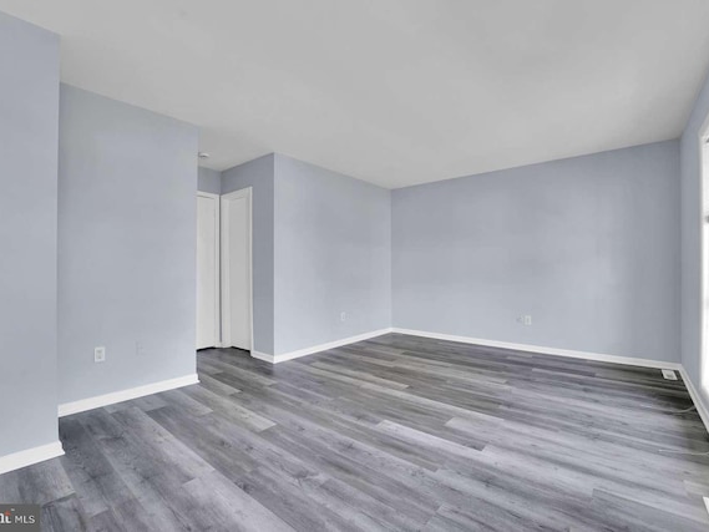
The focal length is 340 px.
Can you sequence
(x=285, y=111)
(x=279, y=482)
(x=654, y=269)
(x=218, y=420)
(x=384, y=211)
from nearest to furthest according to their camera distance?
(x=279, y=482), (x=218, y=420), (x=285, y=111), (x=654, y=269), (x=384, y=211)

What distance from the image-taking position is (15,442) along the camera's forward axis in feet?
6.56

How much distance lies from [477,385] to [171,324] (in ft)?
10.0

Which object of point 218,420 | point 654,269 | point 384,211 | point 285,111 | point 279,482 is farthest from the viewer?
point 384,211

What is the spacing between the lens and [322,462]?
208cm

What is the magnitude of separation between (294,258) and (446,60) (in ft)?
9.38

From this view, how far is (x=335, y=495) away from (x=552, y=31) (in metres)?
2.94

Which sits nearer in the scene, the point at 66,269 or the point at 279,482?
the point at 279,482

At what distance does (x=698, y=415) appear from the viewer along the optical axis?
8.69 feet

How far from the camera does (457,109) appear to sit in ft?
10.2

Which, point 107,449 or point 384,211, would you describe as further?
point 384,211

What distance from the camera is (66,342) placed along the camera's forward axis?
2.65 metres

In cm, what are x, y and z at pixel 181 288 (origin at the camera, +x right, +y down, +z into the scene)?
(-171, 22, 336)

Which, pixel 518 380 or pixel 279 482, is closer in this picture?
pixel 279 482

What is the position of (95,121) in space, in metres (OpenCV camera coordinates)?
(-2.16, -1.20, 2.83)

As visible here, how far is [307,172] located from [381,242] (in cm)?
198

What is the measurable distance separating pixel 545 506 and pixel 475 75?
275 cm

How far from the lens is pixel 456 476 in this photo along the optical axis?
194 cm

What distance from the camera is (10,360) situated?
198 centimetres

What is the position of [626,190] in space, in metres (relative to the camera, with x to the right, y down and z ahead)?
(3.26, -0.91, 4.12)

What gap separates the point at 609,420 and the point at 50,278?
4041 mm

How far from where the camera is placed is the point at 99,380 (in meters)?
2.84

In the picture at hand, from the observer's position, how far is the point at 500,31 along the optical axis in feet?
6.86
